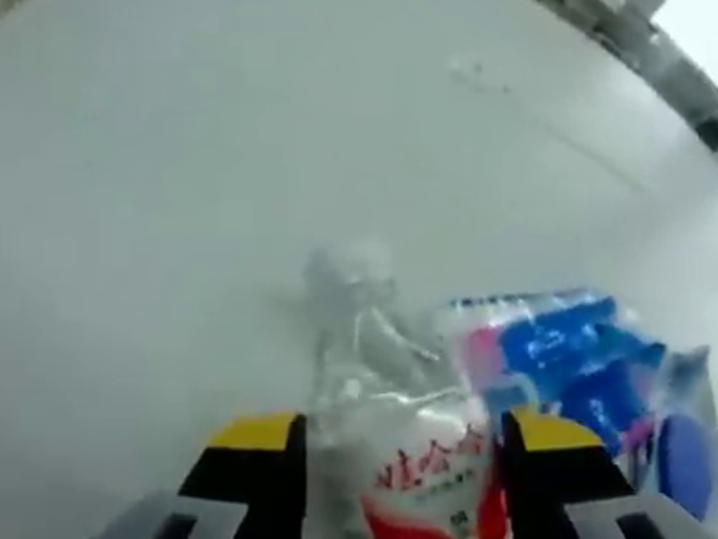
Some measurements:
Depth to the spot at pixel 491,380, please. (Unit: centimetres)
15.2
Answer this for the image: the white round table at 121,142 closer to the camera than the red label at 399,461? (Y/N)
N
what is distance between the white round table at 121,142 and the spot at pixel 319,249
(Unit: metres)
0.123
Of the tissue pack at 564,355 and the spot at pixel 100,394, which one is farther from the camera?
tissue pack at 564,355
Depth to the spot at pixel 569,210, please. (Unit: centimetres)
25.2
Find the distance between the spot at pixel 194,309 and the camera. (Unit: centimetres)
14.1
